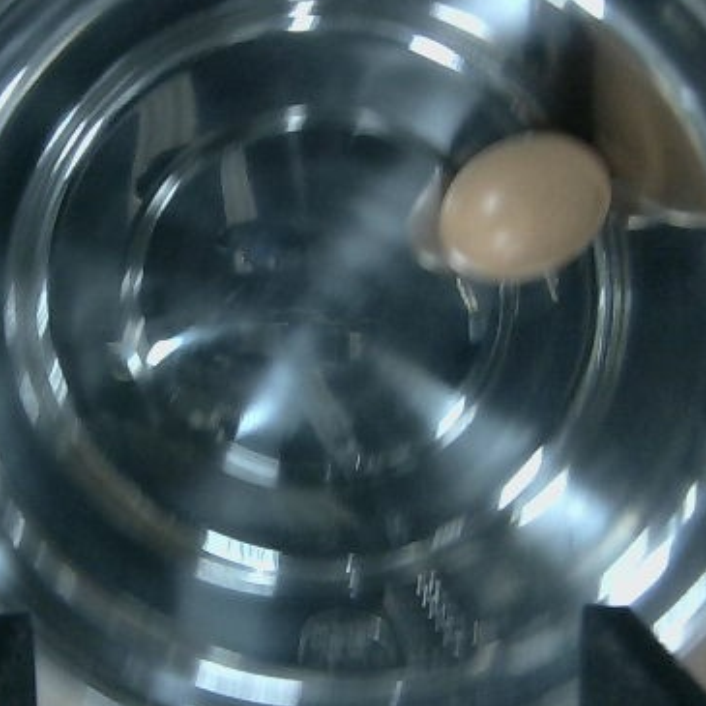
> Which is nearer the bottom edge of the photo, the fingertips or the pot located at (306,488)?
the fingertips
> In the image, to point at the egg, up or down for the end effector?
up
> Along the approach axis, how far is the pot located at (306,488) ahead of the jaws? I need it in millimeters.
~147 millimetres
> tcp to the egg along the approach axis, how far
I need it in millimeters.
~121 millimetres
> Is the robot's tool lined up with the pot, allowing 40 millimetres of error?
yes
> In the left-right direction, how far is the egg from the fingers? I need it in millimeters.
75 millimetres to the right
